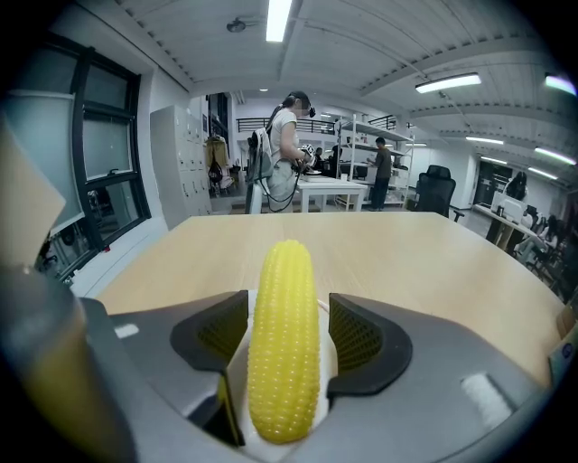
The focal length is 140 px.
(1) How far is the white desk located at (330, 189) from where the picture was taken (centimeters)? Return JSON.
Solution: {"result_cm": 99.0}
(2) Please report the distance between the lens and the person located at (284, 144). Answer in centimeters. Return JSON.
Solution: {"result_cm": 87.9}
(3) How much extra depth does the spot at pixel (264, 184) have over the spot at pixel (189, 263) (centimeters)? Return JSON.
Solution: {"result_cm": 81.8}
